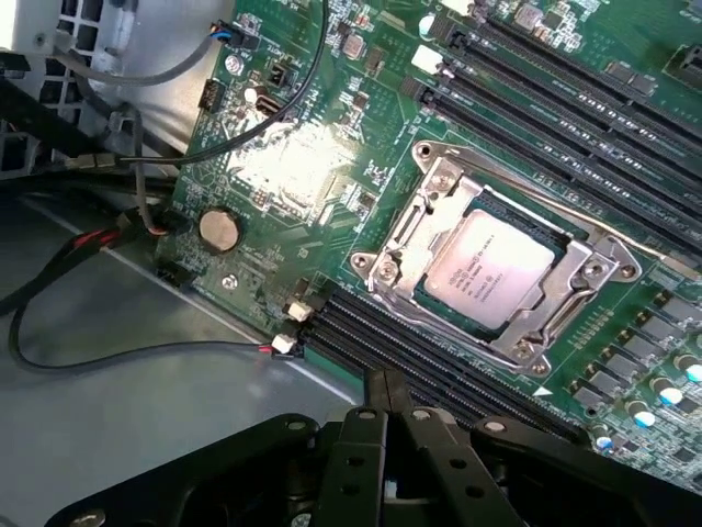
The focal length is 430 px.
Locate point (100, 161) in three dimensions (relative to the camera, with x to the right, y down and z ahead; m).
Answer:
(-0.095, -0.041, 0.163)

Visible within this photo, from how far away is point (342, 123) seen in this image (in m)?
0.180

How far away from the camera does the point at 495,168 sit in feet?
0.555

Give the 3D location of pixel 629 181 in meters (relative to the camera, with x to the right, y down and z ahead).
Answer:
(0.104, -0.032, 0.160)

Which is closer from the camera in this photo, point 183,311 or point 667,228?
point 667,228

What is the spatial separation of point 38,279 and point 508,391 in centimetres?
20.2

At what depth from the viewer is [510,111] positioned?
0.528ft

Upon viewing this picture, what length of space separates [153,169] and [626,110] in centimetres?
21.8

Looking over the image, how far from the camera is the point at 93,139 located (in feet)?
0.736

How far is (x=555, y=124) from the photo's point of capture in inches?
6.24

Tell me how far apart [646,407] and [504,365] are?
62 millimetres

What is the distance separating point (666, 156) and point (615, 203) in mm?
22

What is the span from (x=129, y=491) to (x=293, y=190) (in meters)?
0.141

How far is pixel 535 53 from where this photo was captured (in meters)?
0.152

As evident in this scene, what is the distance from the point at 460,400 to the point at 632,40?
16.1cm

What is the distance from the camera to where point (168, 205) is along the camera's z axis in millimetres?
217

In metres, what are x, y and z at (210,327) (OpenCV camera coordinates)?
(-0.070, 0.029, 0.215)

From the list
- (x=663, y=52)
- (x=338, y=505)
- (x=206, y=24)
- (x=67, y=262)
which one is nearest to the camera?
(x=338, y=505)

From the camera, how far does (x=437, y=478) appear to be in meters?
0.081

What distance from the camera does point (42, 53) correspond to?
0.120 metres

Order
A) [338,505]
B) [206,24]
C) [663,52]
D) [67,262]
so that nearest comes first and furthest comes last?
[338,505] < [663,52] < [67,262] < [206,24]

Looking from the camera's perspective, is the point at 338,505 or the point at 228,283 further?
the point at 228,283

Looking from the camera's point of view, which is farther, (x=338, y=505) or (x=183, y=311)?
(x=183, y=311)
